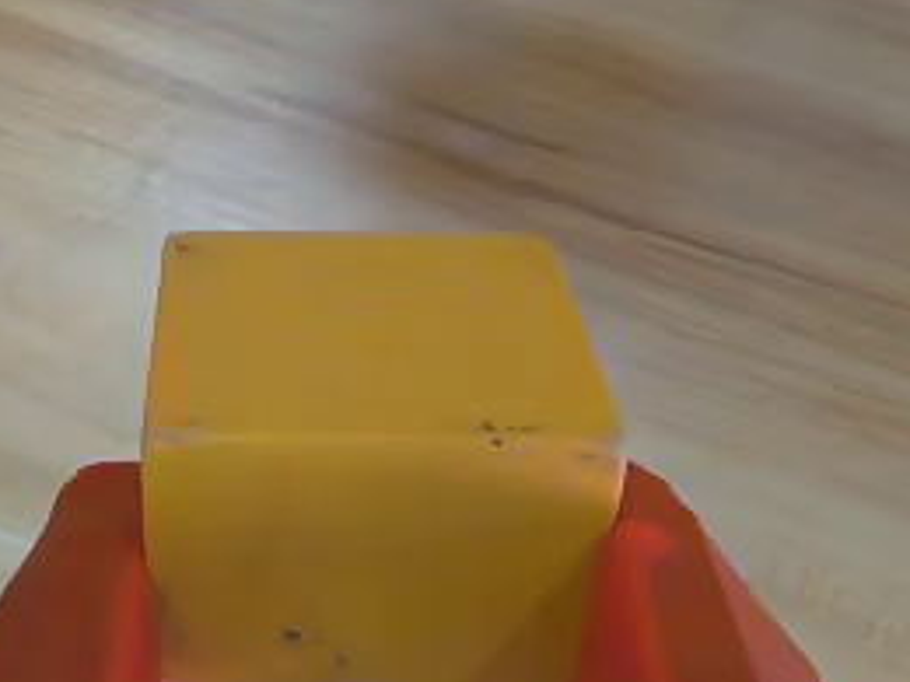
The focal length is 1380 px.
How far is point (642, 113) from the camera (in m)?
0.216
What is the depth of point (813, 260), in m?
0.221
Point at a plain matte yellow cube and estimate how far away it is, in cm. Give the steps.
Pixel: (383, 417)
Edges: (145, 501), (617, 501)
Span in the image = 617 - 145 = 472 px
Actual span ≈ 4.1 cm
Distance from the camera = focal length × actual span / span in the image = 1380 × 4.1 / 472 = 12.0 cm
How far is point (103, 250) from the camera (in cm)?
23.8
